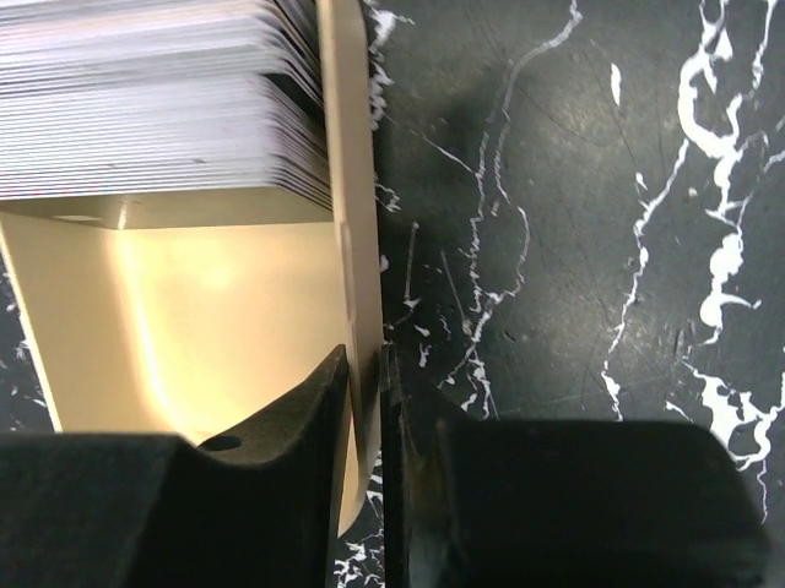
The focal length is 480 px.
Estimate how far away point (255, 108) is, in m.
0.096
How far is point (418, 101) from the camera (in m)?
0.143
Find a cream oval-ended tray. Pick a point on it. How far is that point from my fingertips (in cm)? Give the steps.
Where the fingertips would meet: pixel (367, 353), depth ≈ 14.9 cm
Cream oval-ended tray: pixel (180, 299), depth ≈ 16.7 cm
Forward = object depth - fingertip depth = 16.7 - 14.9 = 1.8 cm
Right of the fingertips ≈ -6.6 cm
Down from the fingertips ≈ -1.6 cm
Distance = √(forward² + right² + down²) = √(1.8² + (-6.6)² + (-1.6)²) = 7.0 cm
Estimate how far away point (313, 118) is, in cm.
11.4
